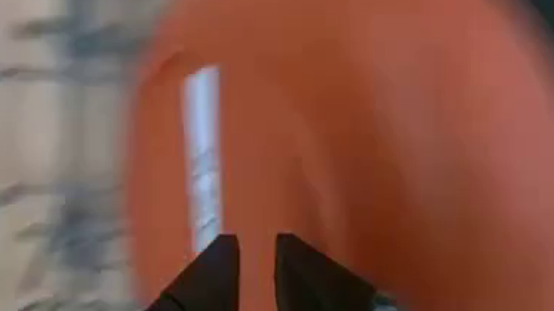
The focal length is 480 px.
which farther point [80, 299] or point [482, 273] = point [80, 299]
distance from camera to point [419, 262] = 0.11 m
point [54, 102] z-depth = 0.24 m
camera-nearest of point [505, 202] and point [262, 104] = point [505, 202]
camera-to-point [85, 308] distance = 0.27 m
